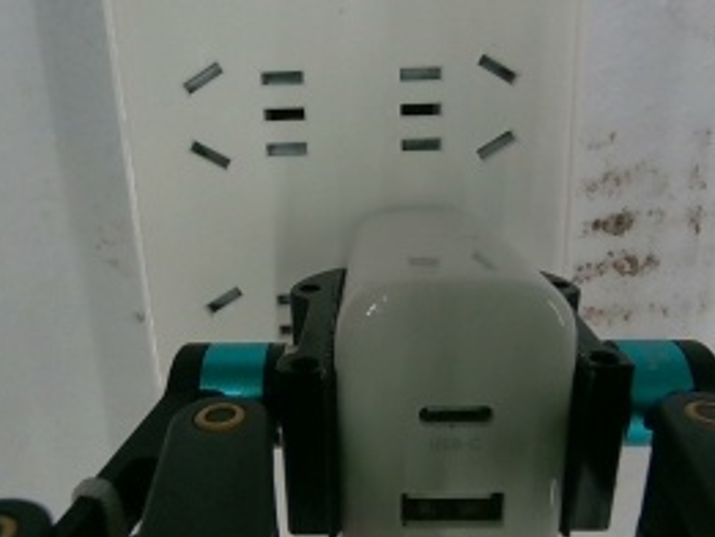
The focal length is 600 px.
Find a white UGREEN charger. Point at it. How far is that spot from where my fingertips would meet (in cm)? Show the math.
Where the fingertips would meet: at (413, 319), depth ~ 11.2 cm
White UGREEN charger: at (453, 332), depth ~ 7.3 cm
Forward = object depth - fingertip depth = 7.3 - 11.2 = -3.9 cm
Right of the fingertips ~ 0.2 cm
Down from the fingertips ~ -0.1 cm
Total distance = sqrt(forward**2 + right**2 + down**2) = sqrt((-3.9)**2 + 0.2**2 + (-0.1)**2) = 3.9 cm
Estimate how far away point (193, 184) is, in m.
0.113
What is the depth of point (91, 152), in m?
0.137
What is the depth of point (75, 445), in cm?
15.6
